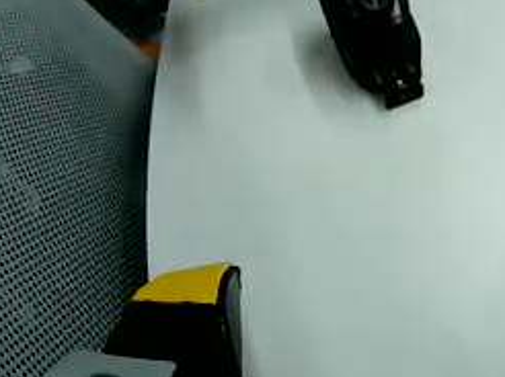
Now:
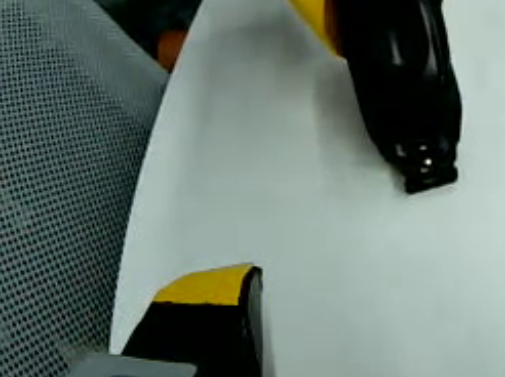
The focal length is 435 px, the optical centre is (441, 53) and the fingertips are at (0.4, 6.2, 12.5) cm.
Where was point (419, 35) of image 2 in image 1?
out of view
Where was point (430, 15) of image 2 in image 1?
out of view
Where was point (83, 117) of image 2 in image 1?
[83, 106]
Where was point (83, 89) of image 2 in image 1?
[81, 80]
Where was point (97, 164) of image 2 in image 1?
[99, 148]
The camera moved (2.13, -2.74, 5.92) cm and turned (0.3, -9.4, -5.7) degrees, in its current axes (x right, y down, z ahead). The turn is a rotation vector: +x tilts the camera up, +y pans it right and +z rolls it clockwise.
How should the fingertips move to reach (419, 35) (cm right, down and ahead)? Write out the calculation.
Same point in image 1: out of view, so can't triangulate
Depth by eye ≈ 19.0 cm
Right of the camera = (x - centre x) * depth / focal length = (419 - 441) * 19.0 / 435 = -1.0 cm
Down from the camera = (y - centre y) * depth / focal length = (35 - 53) * 19.0 / 435 = -0.8 cm
From the fingertips = (right, down, depth) - fingertips = (-1.0, -0.8, 19.0) - (0.4, 6.2, 12.5) = (-1.4, -7.0, 6.5) cm
Between the fingers? no
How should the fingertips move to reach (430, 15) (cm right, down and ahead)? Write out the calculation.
Same point in image 1: out of view, so can't triangulate
Depth by eye ≈ 19.3 cm
Right of the camera = (x - centre x) * depth / focal length = (430 - 441) * 19.3 / 435 = -0.5 cm
Down from the camera = (y - centre y) * depth / focal length = (15 - 53) * 19.3 / 435 = -1.7 cm
From the fingertips = (right, down, depth) - fingertips = (-0.5, -1.7, 19.3) - (0.4, 6.2, 12.5) = (-0.9, -7.9, 6.8) cm
Between the fingers? no
